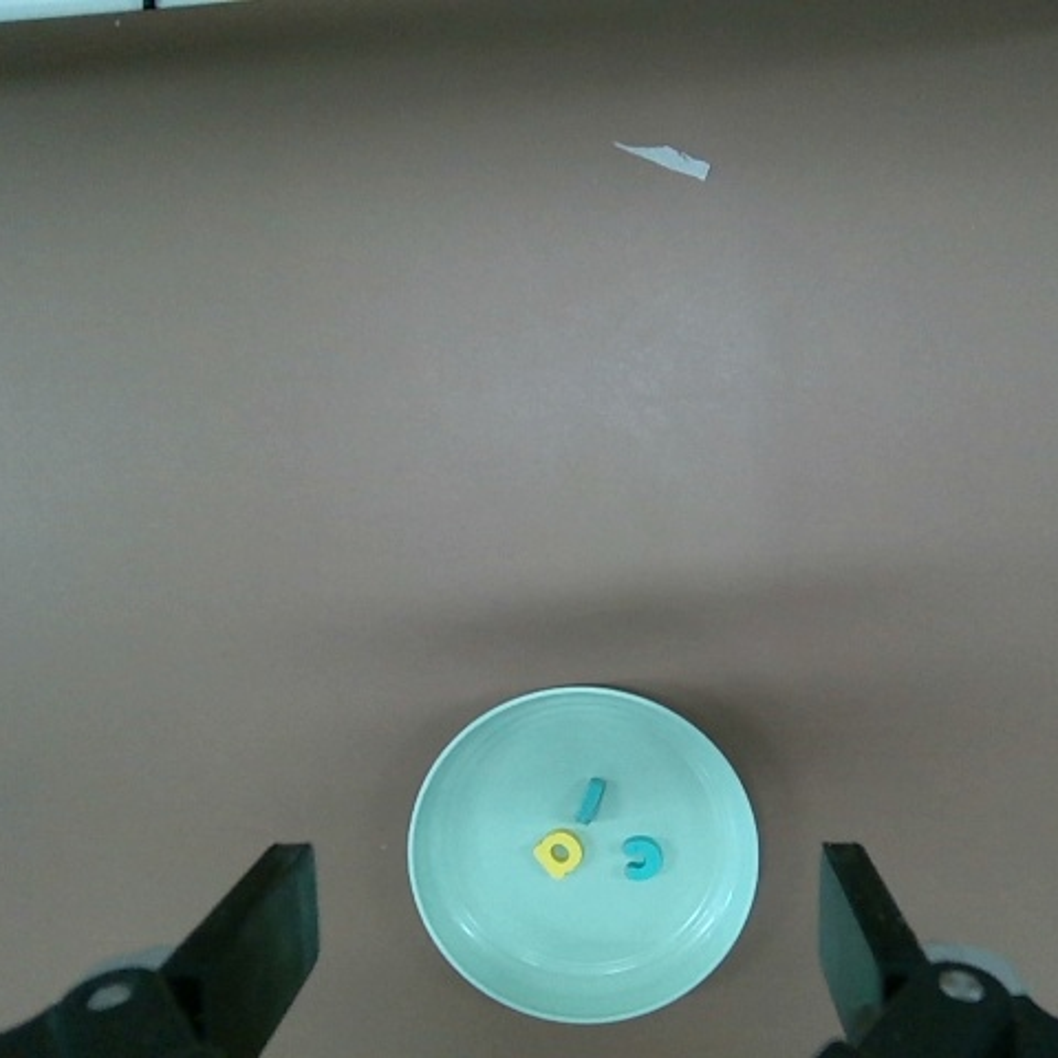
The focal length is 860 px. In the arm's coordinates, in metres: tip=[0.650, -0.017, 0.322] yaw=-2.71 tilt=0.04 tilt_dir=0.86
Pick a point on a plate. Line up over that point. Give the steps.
Plate: at (596, 946)
Spot straight below the gripper: (626, 587)
Error right in the image ≈ -0.022 m
Error up in the image ≈ -0.213 m
Image right, in the arm's axes = (cos(yaw), sin(yaw)) = (cos(-2.71), sin(-2.71)) = (-0.908, -0.418)
Image up, in the arm's axes = (-sin(yaw), cos(yaw)) = (0.418, -0.908)
Move = error right × image right + error up × image up = -0.022 × (-0.908, -0.418) + (-0.213) × (0.418, -0.908) = (-0.069, 0.203) m
Target = tip + move = (0.650, -0.017) + (-0.069, 0.203) = (0.581, 0.186) m
Distance to move = √((-0.069)² + 0.203²) = 0.214 m
Lined up before moving (within 0.02 m)? 0.214 ≥ 0.02, so no
